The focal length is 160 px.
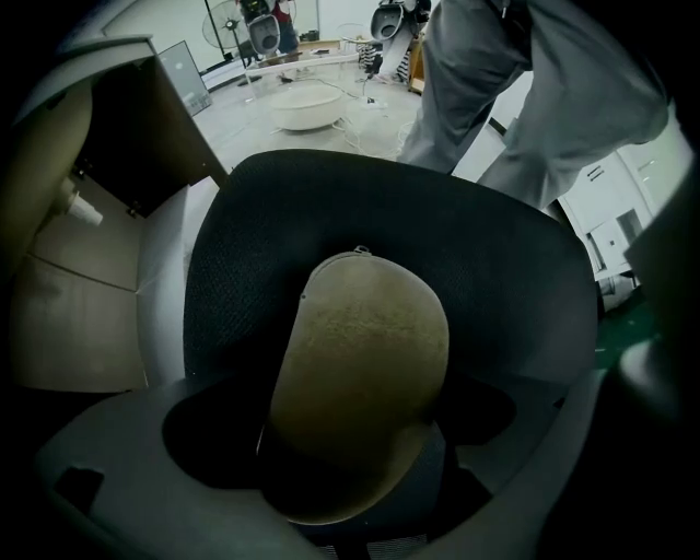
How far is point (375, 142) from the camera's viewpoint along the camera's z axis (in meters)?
0.784

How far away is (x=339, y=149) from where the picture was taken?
0.762 metres

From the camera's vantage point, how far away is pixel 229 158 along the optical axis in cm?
77.4
